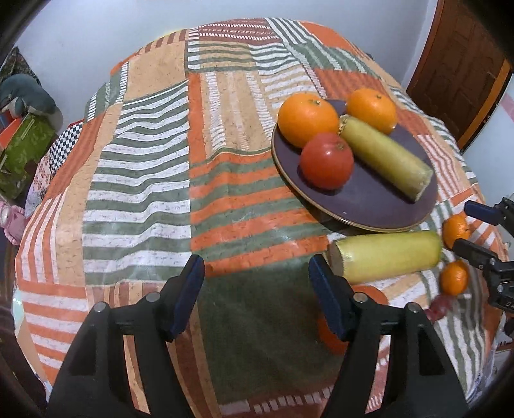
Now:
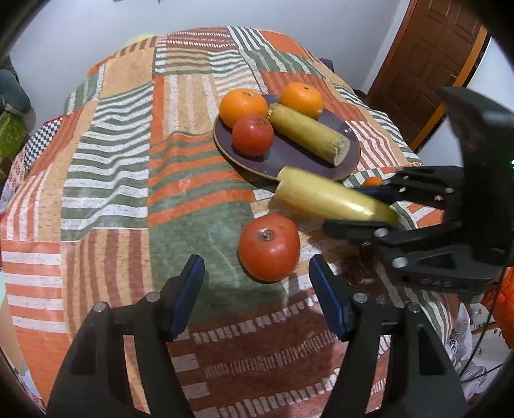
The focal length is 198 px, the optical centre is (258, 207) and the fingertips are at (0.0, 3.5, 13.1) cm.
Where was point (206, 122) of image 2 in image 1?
[259, 133]
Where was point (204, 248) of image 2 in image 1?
[269, 312]
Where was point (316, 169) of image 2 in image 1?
[395, 205]
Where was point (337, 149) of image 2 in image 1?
[422, 184]
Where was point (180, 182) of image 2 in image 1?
[235, 225]
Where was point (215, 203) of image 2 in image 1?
[283, 257]
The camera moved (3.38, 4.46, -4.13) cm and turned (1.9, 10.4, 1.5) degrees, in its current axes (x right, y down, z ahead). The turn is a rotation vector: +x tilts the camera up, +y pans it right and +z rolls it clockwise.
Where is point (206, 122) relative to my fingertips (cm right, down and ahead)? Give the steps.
Same point in image 1: (259, 133)
Lens distortion: too large to triangulate
Estimated depth ≈ 25.5 cm
Right of the camera ≈ -7.4 cm
Down from the camera ≈ -12.1 cm
From the fingertips = (right, down, depth) − fingertips = (-7.4, -12.1, 25.5) − (0.0, 3.5, 13.1) = (-7.4, -15.6, 12.4) cm
If I closed now, would that point be between the fingertips? no
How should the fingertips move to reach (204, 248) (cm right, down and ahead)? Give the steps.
Same point in image 1: (269, 312)
Lens distortion: too large to triangulate
Estimated depth ≈ 16.3 cm
Right of the camera ≈ -4.7 cm
Down from the camera ≈ 3.5 cm
From the fingertips = (right, down, depth) − fingertips = (-4.7, 3.5, 16.3) − (0.0, 3.5, 13.1) = (-4.7, 0.0, 3.2) cm
If I closed now, would that point be between the fingertips? no
